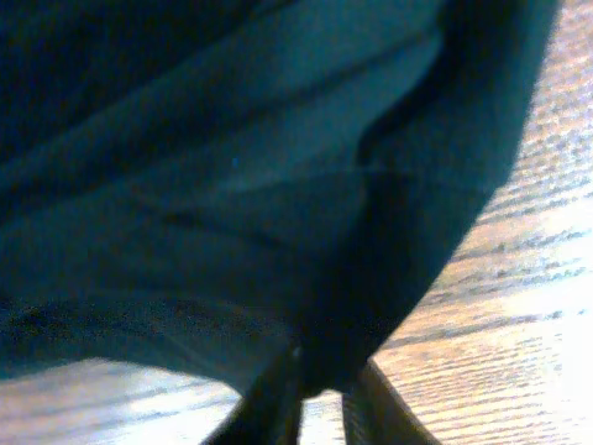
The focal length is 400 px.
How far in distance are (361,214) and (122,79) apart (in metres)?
0.08

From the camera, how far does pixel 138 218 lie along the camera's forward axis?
130 mm

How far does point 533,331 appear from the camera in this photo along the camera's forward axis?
10.0 centimetres

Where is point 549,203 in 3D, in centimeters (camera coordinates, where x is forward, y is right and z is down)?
(9.3, 6.1, -0.5)

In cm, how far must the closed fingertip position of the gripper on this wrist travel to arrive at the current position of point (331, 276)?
2.7

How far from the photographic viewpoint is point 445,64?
0.09 m

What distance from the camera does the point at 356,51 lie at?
0.10m

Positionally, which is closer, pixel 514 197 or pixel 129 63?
pixel 514 197

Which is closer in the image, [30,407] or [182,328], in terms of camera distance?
[182,328]

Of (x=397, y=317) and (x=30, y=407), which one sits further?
(x=30, y=407)

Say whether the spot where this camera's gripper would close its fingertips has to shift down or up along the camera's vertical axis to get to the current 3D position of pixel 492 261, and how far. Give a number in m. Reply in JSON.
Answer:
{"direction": "up", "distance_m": 0.025}

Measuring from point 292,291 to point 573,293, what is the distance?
0.07 m

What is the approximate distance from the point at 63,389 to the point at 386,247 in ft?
0.46

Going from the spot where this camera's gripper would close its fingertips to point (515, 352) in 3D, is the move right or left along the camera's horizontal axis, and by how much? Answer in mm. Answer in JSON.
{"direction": "right", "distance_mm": 53}

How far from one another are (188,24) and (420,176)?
0.07 meters

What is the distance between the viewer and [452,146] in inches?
3.76

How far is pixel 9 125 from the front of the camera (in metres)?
0.14

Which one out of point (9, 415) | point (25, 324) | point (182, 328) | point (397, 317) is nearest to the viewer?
point (397, 317)

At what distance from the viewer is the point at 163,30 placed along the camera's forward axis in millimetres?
113

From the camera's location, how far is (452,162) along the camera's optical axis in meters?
0.10

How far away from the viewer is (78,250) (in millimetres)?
140

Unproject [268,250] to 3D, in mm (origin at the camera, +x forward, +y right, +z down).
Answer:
(119, -8, 8)

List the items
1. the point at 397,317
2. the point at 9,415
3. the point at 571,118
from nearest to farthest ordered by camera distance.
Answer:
the point at 571,118
the point at 397,317
the point at 9,415

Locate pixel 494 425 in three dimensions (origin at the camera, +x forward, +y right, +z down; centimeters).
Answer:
(10.9, 5.6, 5.7)

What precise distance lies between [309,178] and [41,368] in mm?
131

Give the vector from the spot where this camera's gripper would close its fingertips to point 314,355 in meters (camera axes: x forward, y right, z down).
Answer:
(0.022, 0.000, 0.004)

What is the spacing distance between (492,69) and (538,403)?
0.288 feet
